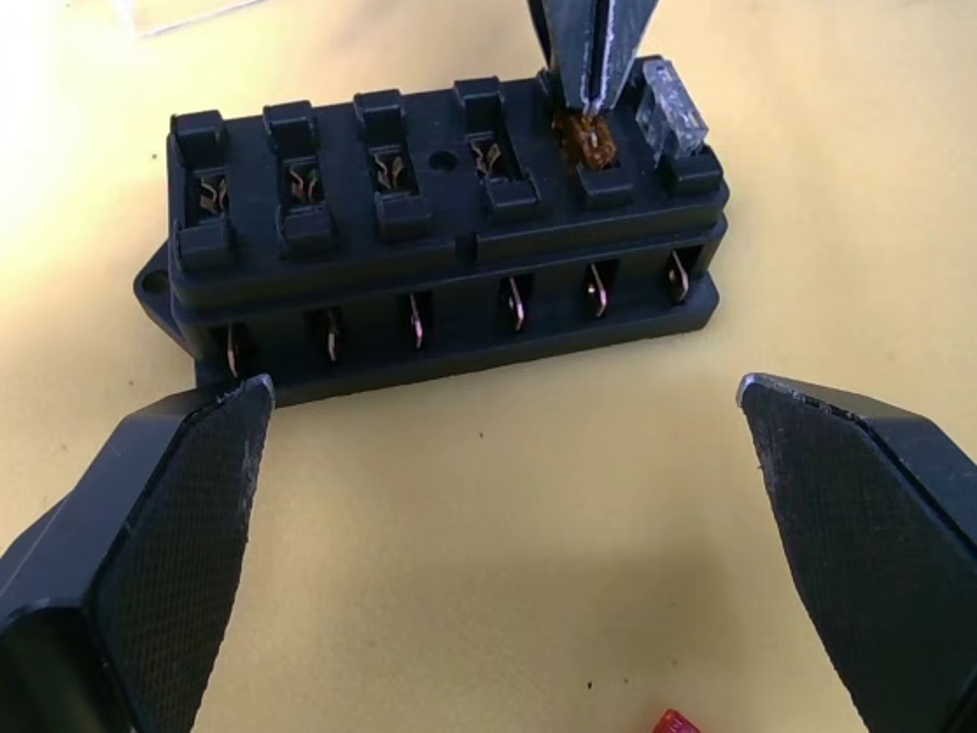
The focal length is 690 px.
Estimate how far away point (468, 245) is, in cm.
12.0
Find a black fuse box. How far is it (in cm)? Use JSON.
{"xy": [389, 238], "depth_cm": 11.7}
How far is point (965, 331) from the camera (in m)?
0.143
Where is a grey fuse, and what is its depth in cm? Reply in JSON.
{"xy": [673, 126], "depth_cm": 12.0}
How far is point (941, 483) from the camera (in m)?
0.066
